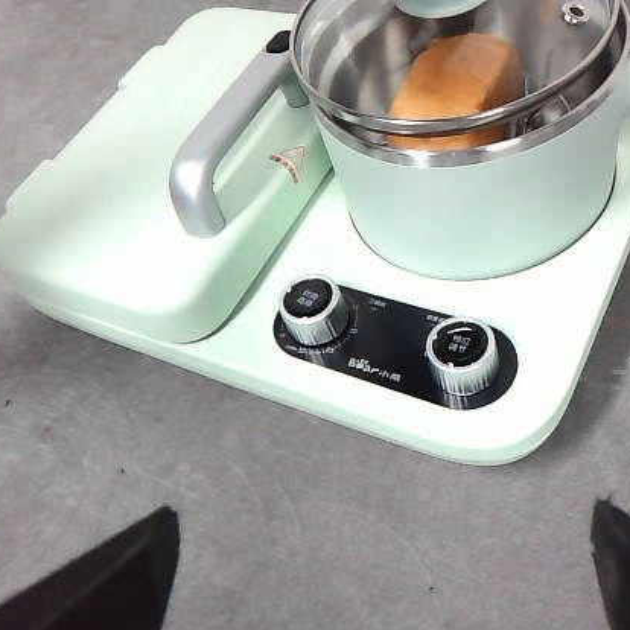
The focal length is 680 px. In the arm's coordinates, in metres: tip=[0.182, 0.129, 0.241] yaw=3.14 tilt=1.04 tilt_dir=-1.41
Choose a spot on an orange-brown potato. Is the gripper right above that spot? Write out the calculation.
Orange-brown potato: at (454, 79)
Going straight down, the gripper lands: below the picture
Gap right in the picture ~ 0.016 m
Gap up in the picture ~ 0.248 m
Picture right, in the arm's axes = (cos(yaw), sin(yaw)) = (cos(3.14), sin(3.14)) = (-1.000, 0.002)
Picture up, in the arm's axes = (-sin(yaw), cos(yaw)) = (-0.002, -1.000)
Move = gap right * picture right + gap up * picture up = 0.016 * (-1.000, 0.002) + 0.248 * (-0.002, -1.000) = (-0.016, -0.248) m
Target = tip + move = (0.182, 0.129) + (-0.016, -0.248) = (0.166, -0.119) m
Length of the move = sqrt((-0.016)**2 + (-0.248)**2) = 0.249 m
Lined up (within 0.02 m)? 0.249 >= 0.02, so no
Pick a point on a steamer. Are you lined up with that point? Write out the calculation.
Steamer: at (492, 200)
Going straight down, the gripper lands: below the picture
Gap right in the picture ~ 0.025 m
Gap up in the picture ~ 0.200 m
Picture right, in the arm's axes = (cos(yaw), sin(yaw)) = (cos(3.14), sin(3.14)) = (-1.000, 0.002)
Picture up, in the arm's axes = (-sin(yaw), cos(yaw)) = (-0.002, -1.000)
Move = gap right * picture right + gap up * picture up = 0.025 * (-1.000, 0.002) + 0.200 * (-0.002, -1.000) = (-0.025, -0.200) m
Target = tip + move = (0.182, 0.129) + (-0.025, -0.200) = (0.157, -0.071) m
Length of the move = sqrt((-0.025)**2 + (-0.200)**2) = 0.202 m
Lined up (within 0.02 m)? 0.202 >= 0.02, so no
